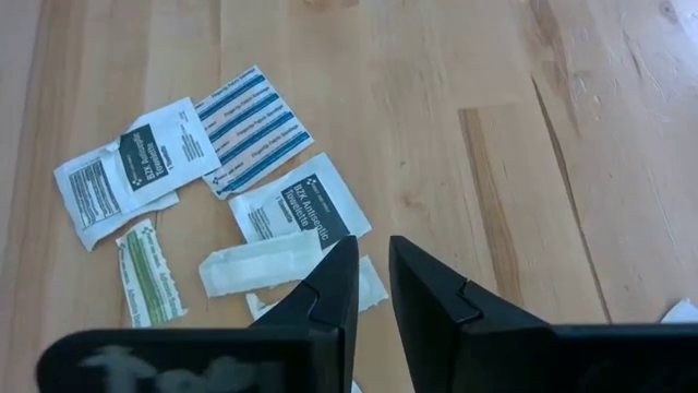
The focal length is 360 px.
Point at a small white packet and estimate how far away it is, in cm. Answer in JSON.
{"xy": [307, 201], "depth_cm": 18.0}
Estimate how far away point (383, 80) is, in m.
0.199
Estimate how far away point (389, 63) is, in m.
0.201
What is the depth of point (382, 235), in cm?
17.3
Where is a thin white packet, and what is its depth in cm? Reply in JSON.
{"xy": [269, 262], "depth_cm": 17.1}
